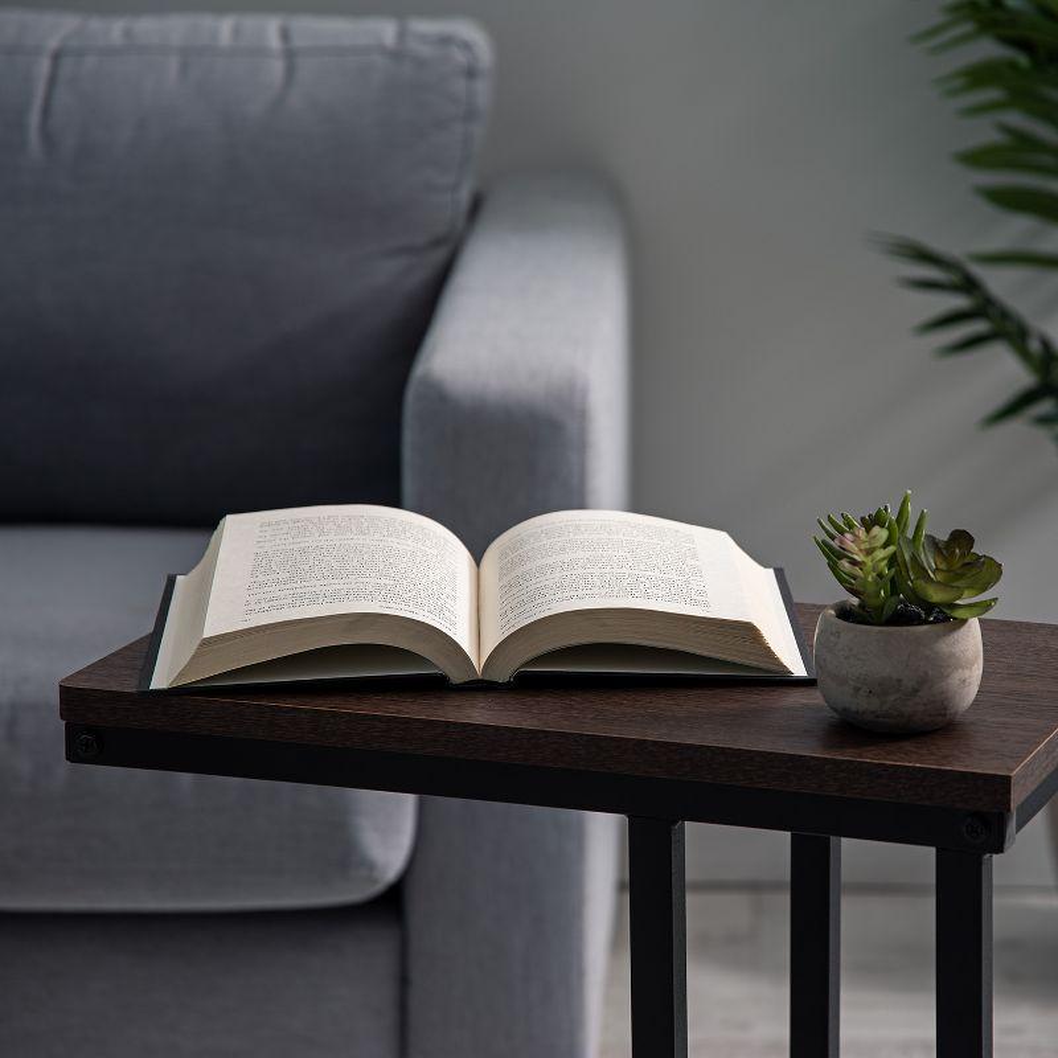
Judging true size, the larger of the open book at x=467, y=605 and the potted succulent at x=901, y=622 is the open book.
End to end, the concrete planter at x=898, y=672 spans about 3.0in.
The estimated length of the succulent plant at x=906, y=568 is 3.6in.
For the potted succulent at x=901, y=622, the width is 2.9in.
